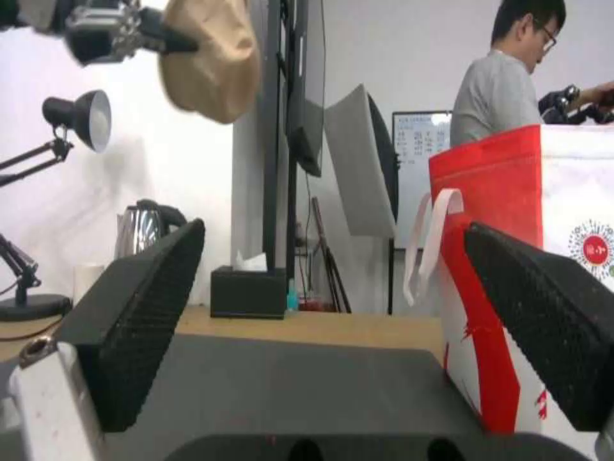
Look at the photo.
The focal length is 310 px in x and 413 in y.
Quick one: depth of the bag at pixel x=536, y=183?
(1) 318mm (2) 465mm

1

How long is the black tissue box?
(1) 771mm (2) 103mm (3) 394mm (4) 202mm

4

